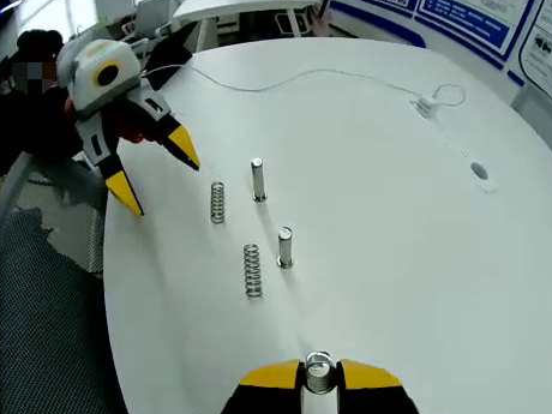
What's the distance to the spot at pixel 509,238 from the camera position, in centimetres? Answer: 25.9 centimetres, roughly.
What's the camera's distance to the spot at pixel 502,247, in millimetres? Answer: Roughly 251 millimetres from the viewpoint.
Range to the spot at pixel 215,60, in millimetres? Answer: Roughly 605 millimetres.
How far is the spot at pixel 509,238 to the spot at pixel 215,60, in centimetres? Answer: Best guess: 77.2 centimetres.
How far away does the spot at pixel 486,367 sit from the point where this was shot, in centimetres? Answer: It's roughly 16.2 centimetres from the lens.
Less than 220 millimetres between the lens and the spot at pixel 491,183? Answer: No
